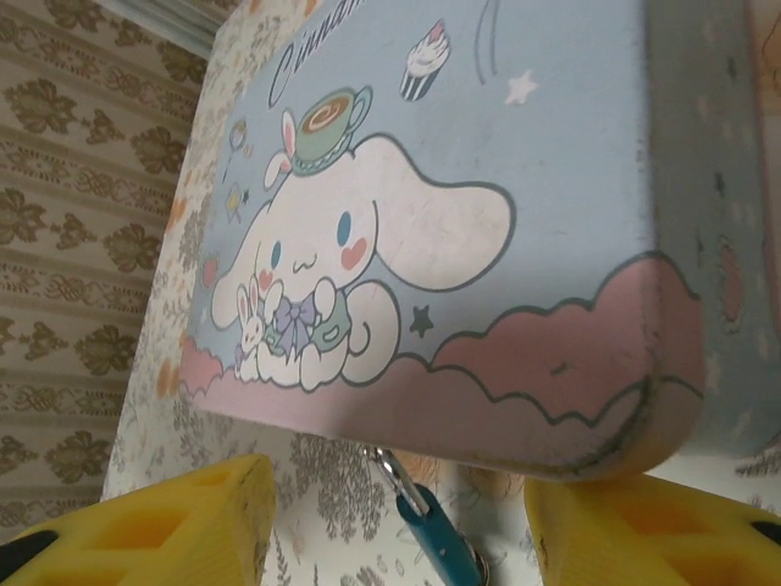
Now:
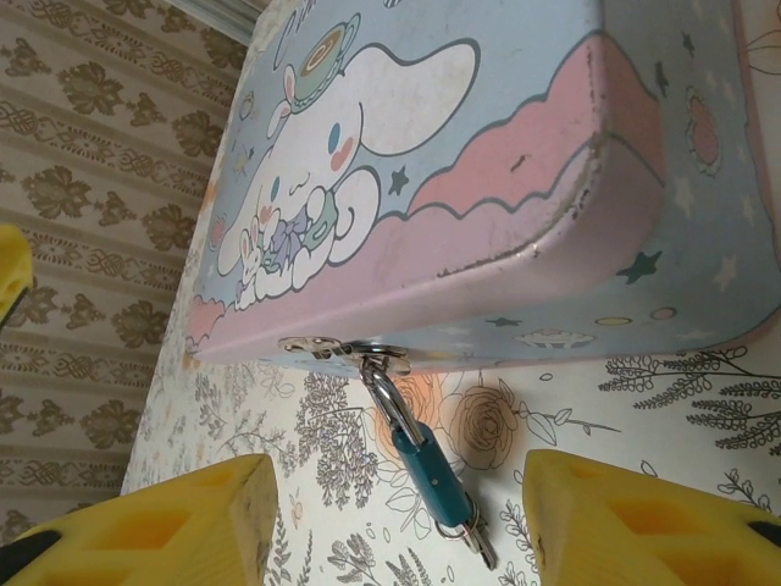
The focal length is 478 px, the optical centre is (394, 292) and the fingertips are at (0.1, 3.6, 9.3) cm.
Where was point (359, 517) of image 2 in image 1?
[368, 549]
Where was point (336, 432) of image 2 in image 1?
[336, 463]
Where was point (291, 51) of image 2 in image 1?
[289, 93]
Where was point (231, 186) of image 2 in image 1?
[223, 224]
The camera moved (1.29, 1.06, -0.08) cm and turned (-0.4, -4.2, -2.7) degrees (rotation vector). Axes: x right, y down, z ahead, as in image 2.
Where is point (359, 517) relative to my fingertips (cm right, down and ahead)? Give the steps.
Match in image 1: (368, 549)
Lens distortion: small
With the camera's turn undone = (368, 549) rotated by (0.4, 4.2, 2.7) degrees = (391, 543)
Shift in x = 391 − 359 = 32 px
Pixels from centre = 391 − 394 = -3 px
Depth = (focal length × move right − pixels from centre × move ahead) ÷ shift = (478 × 1.29 − (-3) × (-0.08)) ÷ 32 = (616.62 − 0.24) ÷ 32 = 616.38 ÷ 32 = 19.3 cm
Right of the camera = (x − centre x) × depth ÷ focal length = (359 − 394) × 19.3 ÷ 478 = -1.4 cm
Down from the camera = (y − centre y) × depth ÷ focal length = (517 − 292) × 19.3 ÷ 478 = 9.1 cm
Offset = (right, down, depth) − fingertips = (-1.4, 9.1, 19.3) − (0.1, 3.6, 9.3) = (-1.5, 5.5, 10.0) cm
If I closed now, would that point be between the fingertips? no
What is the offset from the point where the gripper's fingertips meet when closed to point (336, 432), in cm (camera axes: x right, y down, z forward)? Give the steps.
Match in image 1: (336, 463)
Lens distortion: small
With the camera's turn undone = (336, 463) rotated by (0.4, 4.2, 2.7) degrees = (364, 456)
Shift in x = 364 − 336 = 28 px
Pixels from centre = 364 − 394 = -30 px
Depth = (focal length × move right − pixels from centre × move ahead) ÷ shift = (478 × 1.29 − (-30) × (-0.08)) ÷ 28 = (616.62 − 2.4) ÷ 28 = 614.22 ÷ 28 = 21.9 cm
Right of the camera = (x − centre x) × depth ÷ focal length = (336 − 394) × 21.9 ÷ 478 = -2.7 cm
Down from the camera = (y − centre y) × depth ÷ focal length = (432 − 292) × 21.9 ÷ 478 = 6.4 cm
Offset = (right, down, depth) − fingertips = (-2.7, 6.4, 21.9) − (0.1, 3.6, 9.3) = (-2.8, 2.8, 12.6) cm
If I closed now, would that point be between the fingertips? no
